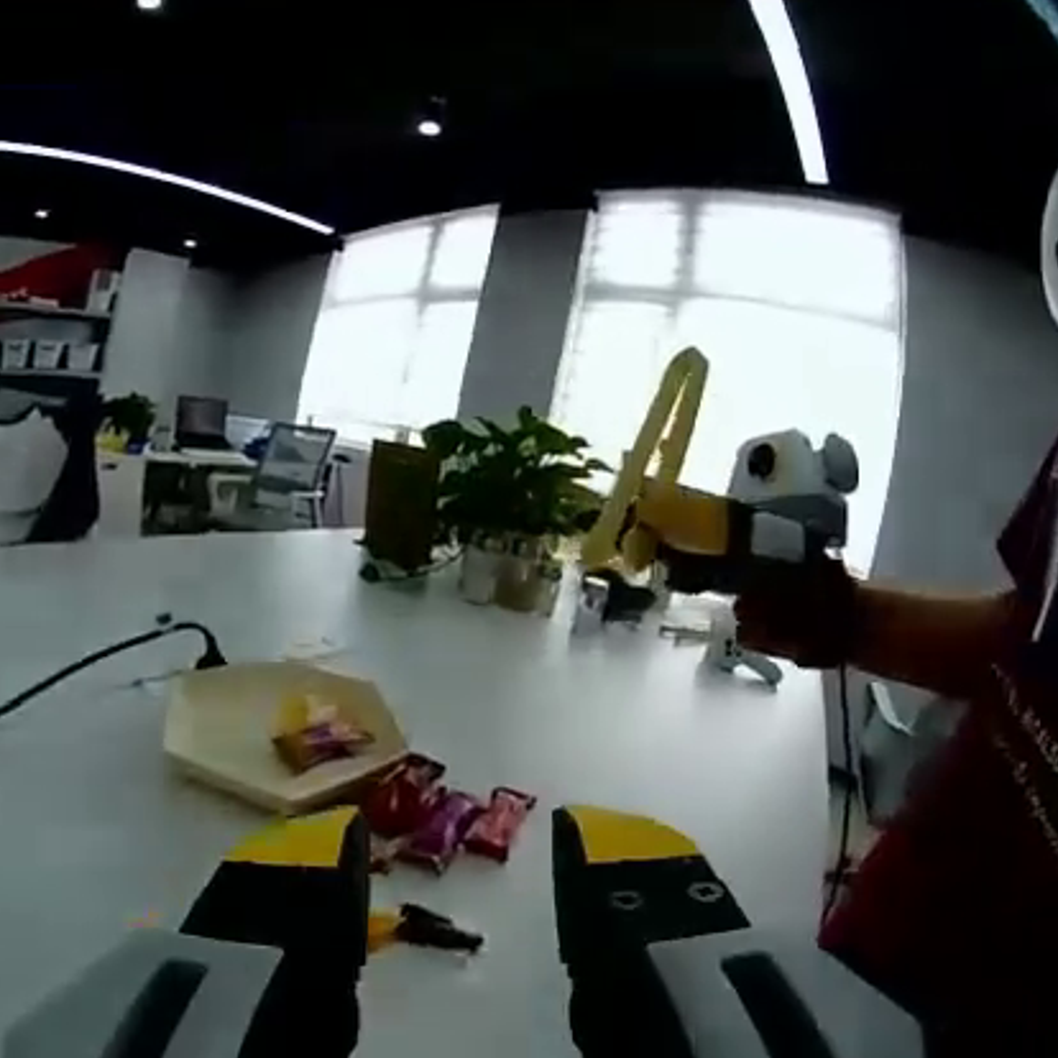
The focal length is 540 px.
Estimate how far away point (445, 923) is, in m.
0.266
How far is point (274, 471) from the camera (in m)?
2.755
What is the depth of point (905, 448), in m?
1.670
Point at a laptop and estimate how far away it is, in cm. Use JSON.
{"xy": [203, 415], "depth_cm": 287.4}
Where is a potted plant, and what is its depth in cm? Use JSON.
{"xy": [514, 497], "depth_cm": 98.3}
